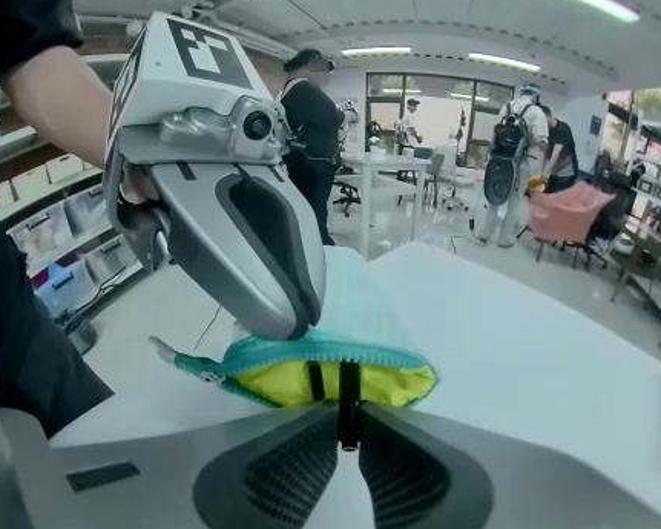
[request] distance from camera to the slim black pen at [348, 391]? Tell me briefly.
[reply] The depth is 0.112 metres.
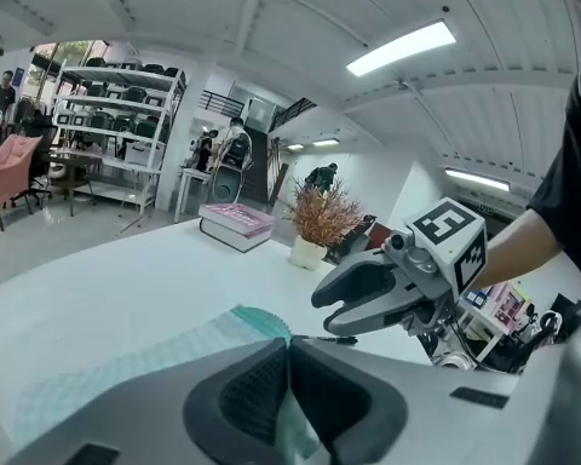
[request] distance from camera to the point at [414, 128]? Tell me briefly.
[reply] The depth is 2.705 metres.
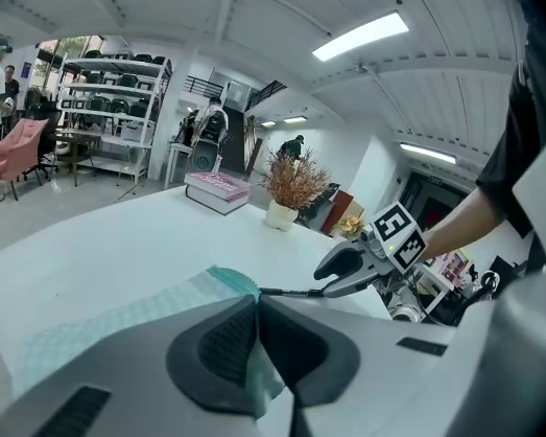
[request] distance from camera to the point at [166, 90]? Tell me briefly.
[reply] The depth is 1.811 metres.
